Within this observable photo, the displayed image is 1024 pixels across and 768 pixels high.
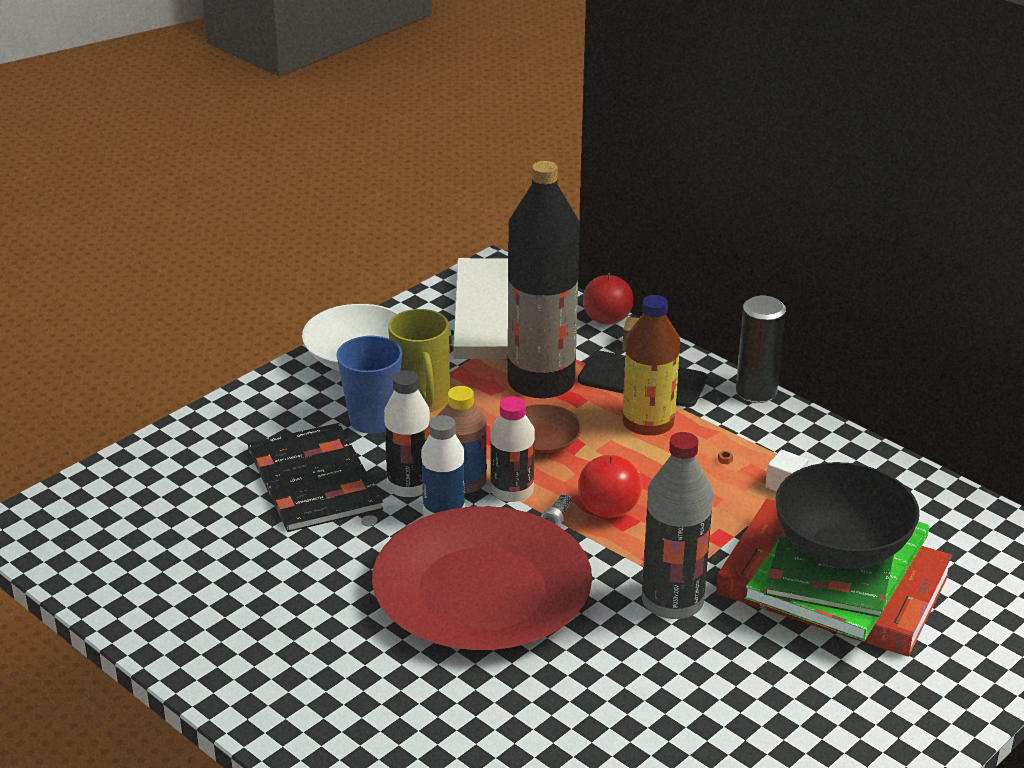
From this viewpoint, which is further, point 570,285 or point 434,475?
point 570,285

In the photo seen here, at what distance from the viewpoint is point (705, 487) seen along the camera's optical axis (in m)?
1.97

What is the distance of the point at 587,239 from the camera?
2871 mm

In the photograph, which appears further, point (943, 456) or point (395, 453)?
point (943, 456)

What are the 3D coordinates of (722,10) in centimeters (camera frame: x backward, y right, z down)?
(-249.1, 28.1, -49.9)

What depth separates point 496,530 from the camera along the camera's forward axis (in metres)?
2.15

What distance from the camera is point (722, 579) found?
2.07m

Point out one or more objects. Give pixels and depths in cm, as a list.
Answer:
- bottle [542, 288]: 230.0 cm
- plate [482, 578]: 209.8 cm

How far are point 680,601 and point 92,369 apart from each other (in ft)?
6.74

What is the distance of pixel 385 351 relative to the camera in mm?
2330

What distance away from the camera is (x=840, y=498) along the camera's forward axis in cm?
210.3

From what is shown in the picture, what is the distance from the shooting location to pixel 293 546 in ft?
7.05

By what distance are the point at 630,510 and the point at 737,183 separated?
624 mm

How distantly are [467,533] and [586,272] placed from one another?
0.84m

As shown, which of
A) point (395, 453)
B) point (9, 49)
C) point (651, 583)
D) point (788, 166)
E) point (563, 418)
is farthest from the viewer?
point (9, 49)

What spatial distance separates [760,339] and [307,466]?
22.95 inches

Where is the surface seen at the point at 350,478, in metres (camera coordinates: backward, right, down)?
(-2.236, -0.193, 0.113)

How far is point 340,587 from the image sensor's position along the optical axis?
2.09 m
